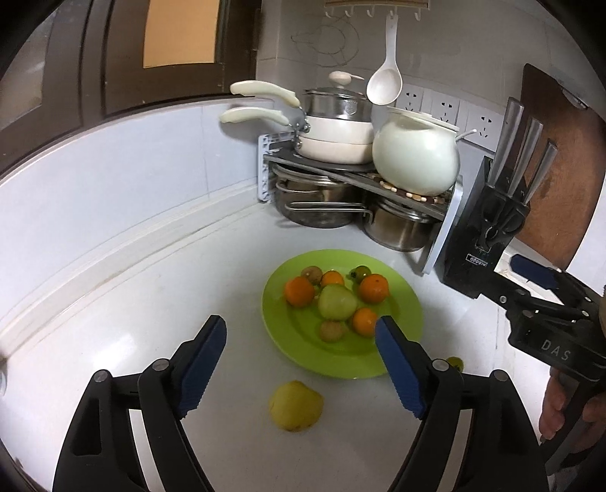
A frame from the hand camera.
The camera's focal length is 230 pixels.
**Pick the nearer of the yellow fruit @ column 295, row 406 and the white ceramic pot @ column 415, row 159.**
yellow fruit

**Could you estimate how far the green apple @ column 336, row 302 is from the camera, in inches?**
10.5

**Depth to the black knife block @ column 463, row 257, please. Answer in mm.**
324

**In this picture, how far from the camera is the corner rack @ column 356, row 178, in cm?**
37.2

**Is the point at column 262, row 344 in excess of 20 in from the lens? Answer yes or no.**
No.

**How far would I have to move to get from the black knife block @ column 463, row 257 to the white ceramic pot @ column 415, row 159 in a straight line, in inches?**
7.2

